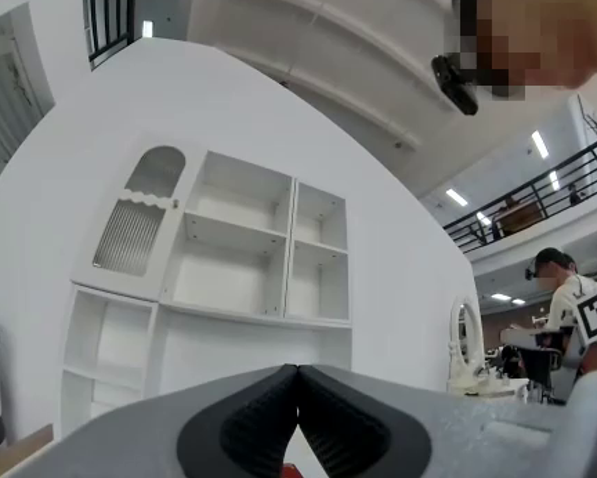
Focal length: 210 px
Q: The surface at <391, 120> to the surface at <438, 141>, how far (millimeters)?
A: 1412 millimeters
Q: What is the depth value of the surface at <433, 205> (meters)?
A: 5.535 meters
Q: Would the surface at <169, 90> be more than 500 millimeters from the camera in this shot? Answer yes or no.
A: Yes
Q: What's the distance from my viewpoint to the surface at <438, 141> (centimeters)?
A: 495.9 centimeters
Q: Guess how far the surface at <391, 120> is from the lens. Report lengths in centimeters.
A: 512.9 centimeters
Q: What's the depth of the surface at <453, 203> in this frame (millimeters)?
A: 5193 millimeters
